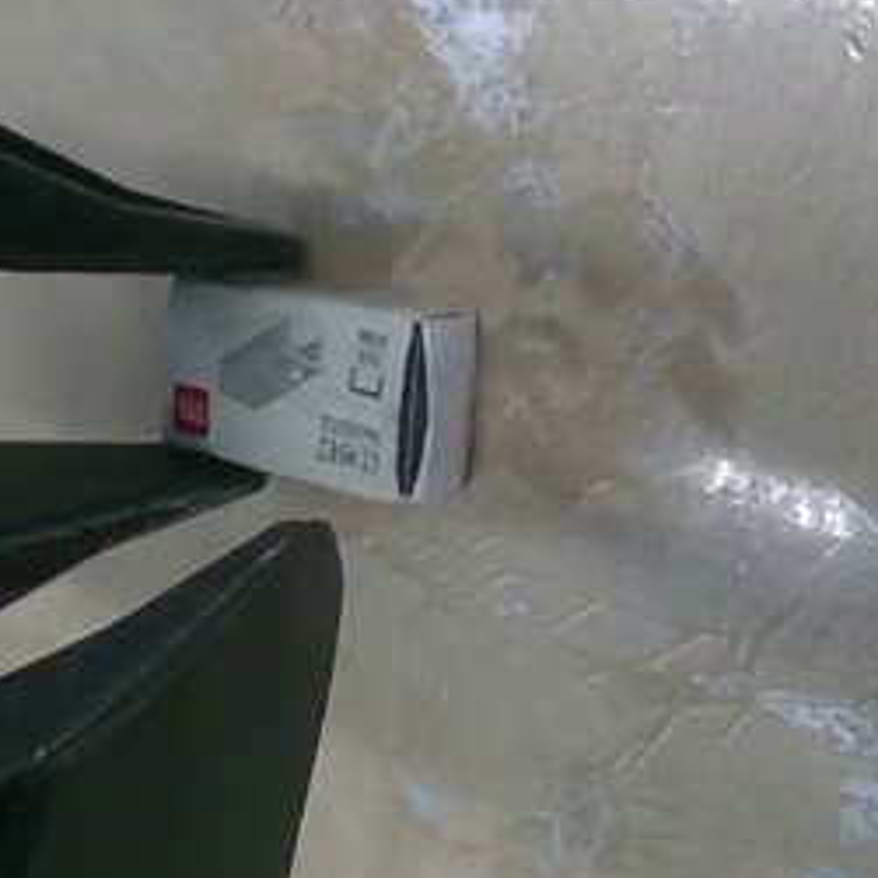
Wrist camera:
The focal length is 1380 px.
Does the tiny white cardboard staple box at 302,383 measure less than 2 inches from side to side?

Yes.

